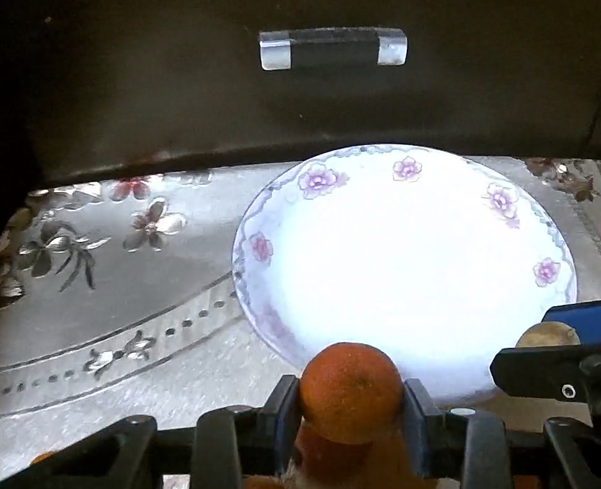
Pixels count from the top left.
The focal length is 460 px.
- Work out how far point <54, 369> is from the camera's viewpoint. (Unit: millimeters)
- Approximately 218 mm
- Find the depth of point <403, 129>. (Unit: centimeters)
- Approximately 32.1 cm
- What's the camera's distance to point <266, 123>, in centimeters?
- Approximately 31.1 cm
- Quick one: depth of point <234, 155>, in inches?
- Approximately 12.9 in
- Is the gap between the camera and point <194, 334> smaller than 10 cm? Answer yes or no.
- No
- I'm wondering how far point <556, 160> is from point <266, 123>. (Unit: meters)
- Approximately 0.224 m
